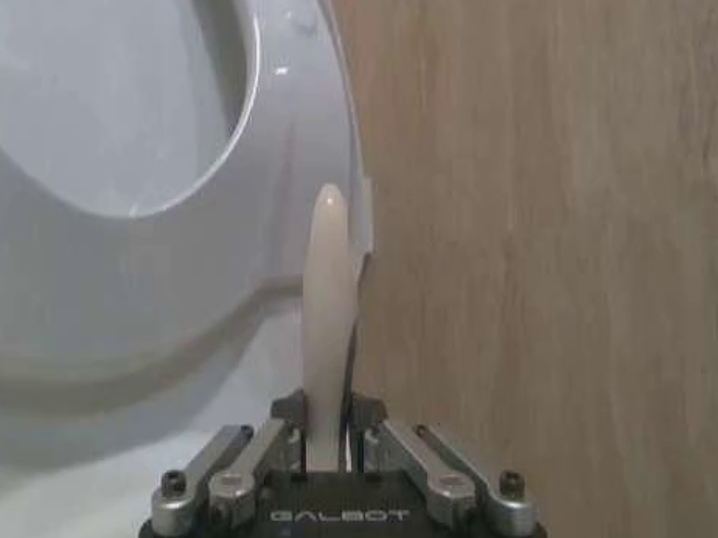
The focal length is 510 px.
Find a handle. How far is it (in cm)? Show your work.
Pixel: (328, 285)
Opposite edges: (302, 326), (355, 328)
Apparent size = sqrt((355 - 302)**2 + (328 - 326)**2) = 53 px
Real size ~ 1.9 cm
Distance from the camera = focal length * real size / apparent size = 510 * 1.9 / 53 = 18.3 cm
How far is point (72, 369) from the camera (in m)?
0.26
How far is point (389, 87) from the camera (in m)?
0.79
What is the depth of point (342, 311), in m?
0.18
